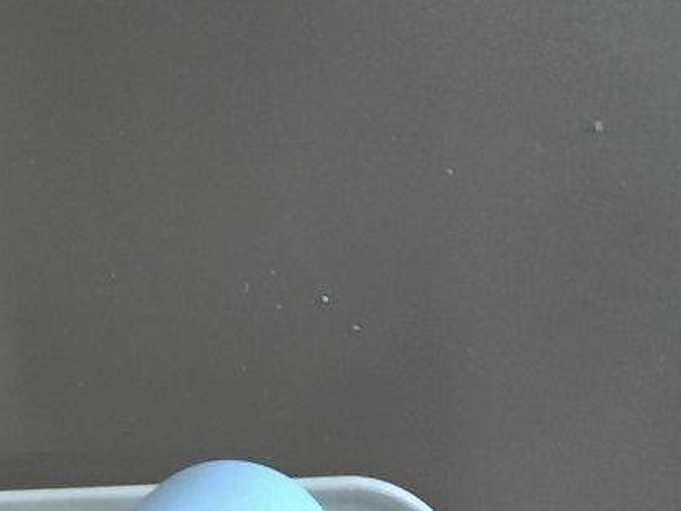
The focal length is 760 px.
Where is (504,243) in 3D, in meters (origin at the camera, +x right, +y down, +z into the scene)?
(0.049, -0.003, 0.234)

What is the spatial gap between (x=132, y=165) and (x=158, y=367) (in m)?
0.066

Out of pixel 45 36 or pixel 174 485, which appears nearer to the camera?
pixel 174 485

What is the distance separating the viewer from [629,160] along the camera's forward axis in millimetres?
232

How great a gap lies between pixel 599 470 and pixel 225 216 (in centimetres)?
13.7

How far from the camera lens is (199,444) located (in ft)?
0.779

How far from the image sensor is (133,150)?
0.802 ft

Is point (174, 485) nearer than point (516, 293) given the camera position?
Yes

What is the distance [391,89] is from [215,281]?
0.081 meters

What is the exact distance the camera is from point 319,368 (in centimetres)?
23.6

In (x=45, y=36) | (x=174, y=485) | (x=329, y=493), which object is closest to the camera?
(x=174, y=485)

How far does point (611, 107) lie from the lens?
0.233 metres

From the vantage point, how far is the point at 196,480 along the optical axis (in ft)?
0.591

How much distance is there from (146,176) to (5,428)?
0.313ft

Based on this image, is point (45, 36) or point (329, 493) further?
point (45, 36)

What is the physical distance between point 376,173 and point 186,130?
0.063 m

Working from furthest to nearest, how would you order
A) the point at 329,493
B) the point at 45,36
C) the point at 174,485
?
the point at 45,36 → the point at 329,493 → the point at 174,485

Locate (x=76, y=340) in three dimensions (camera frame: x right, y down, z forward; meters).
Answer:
(-0.086, 0.028, 0.242)

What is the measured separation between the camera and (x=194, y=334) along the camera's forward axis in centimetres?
24.0

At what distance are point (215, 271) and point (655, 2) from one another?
0.155 m

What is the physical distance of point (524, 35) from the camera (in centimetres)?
23.7

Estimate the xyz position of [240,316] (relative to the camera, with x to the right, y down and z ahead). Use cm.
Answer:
(-3.2, 1.9, 23.9)

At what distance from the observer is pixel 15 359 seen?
0.244 m
